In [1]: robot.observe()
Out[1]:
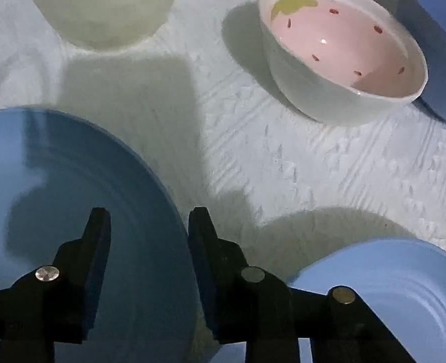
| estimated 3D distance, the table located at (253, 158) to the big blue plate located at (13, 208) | 5.4 inches |
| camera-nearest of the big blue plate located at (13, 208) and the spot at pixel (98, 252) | the spot at pixel (98, 252) |
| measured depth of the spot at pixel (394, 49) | 7.4 inches |
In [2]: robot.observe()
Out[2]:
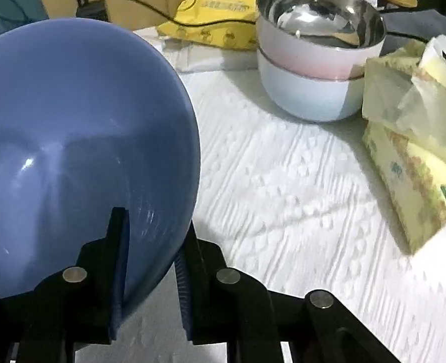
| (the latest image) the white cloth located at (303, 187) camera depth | 9.6 inches |
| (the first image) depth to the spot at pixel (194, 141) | 7.1 inches |
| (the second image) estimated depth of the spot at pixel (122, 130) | 6.3 inches |
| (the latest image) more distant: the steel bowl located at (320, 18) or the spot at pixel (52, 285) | the steel bowl located at (320, 18) |
